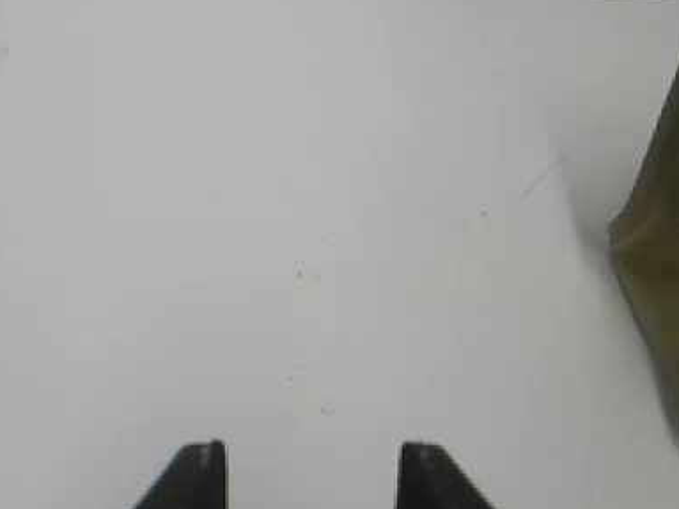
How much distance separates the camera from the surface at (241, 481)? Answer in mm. 374 mm from the camera.
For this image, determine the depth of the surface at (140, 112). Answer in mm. Around 546 mm.
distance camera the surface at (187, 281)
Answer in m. Its depth is about 0.451 m.
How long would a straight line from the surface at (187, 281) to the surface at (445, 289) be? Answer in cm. My estimate is 13.5 cm.
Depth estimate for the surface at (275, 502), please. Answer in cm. Looks like 36.8 cm.
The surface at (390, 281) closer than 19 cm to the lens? no
